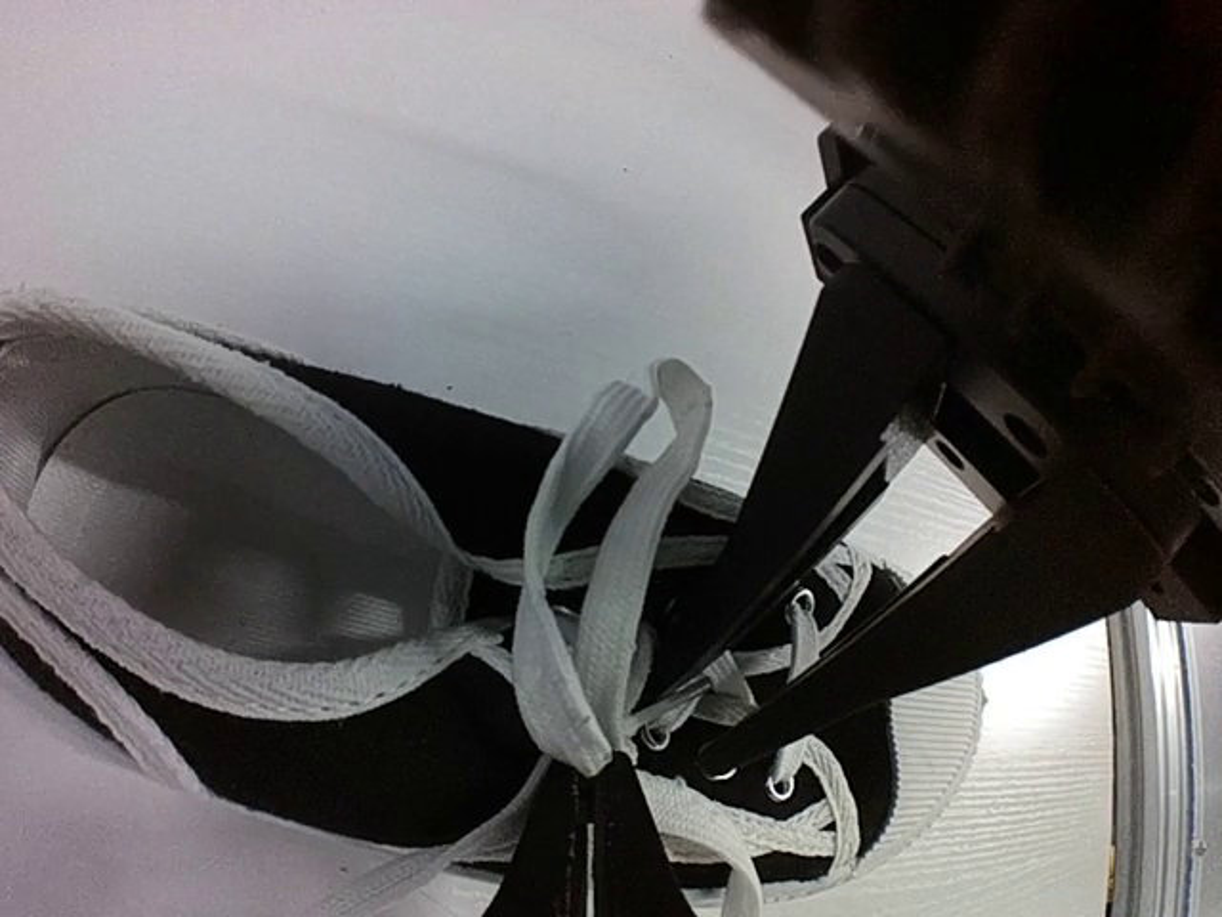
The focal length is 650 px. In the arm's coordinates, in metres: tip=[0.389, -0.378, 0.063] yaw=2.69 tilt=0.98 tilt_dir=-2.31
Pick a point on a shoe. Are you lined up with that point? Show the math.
Shoe: pixel (308, 593)
Where the gripper would land if it went straight down: (501, 773)
Offset right in the image ≈ -0.047 m
Offset up in the image ≈ 0.030 m
Image right, in the arm's axes = (cos(yaw), sin(yaw)) = (cos(2.69), sin(2.69)) = (-0.900, 0.436)
Image up, in the arm's axes = (-sin(yaw), cos(yaw)) = (-0.436, -0.900)
Move = offset right × image right + offset up × image up = -0.047 × (-0.900, 0.436) + 0.030 × (-0.436, -0.900) = (0.029, -0.047) m
New position = tip + move = (0.389, -0.378) + (0.029, -0.047) = (0.418, -0.425) m
Distance to move = √(0.029² + (-0.047)²) = 0.055 m
Lined up (within 0.02 m)? 0.055 ≥ 0.02, so no
